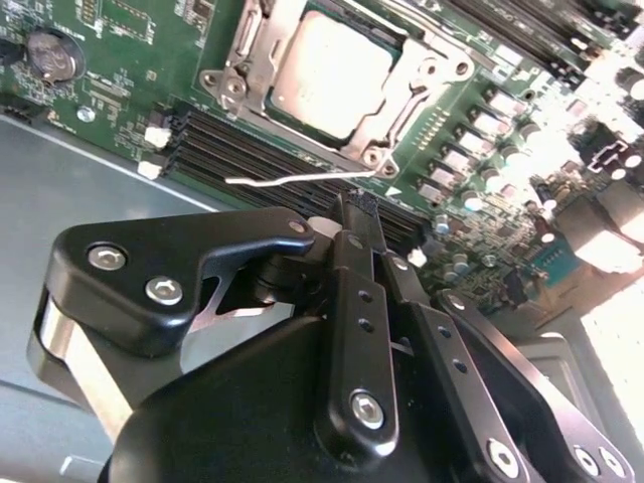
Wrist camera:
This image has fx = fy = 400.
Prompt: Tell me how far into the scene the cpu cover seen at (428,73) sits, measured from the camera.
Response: Its depth is about 0.161 meters.

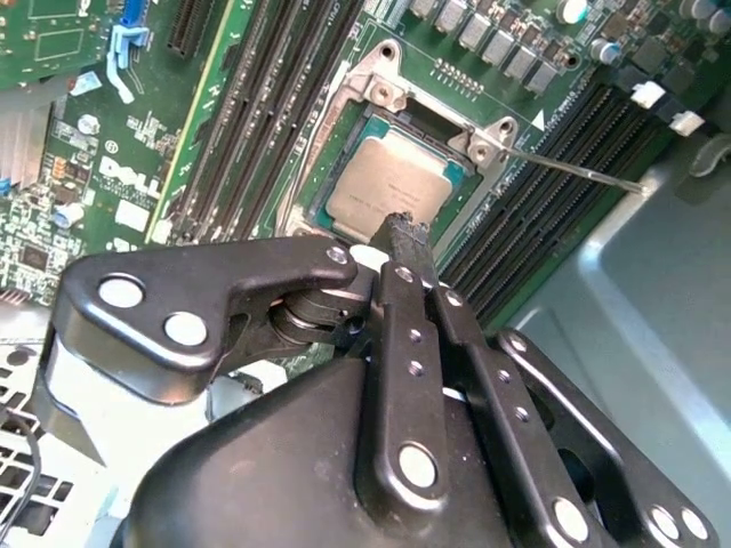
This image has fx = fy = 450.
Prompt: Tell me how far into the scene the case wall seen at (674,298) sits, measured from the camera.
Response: Its depth is about 0.161 meters.

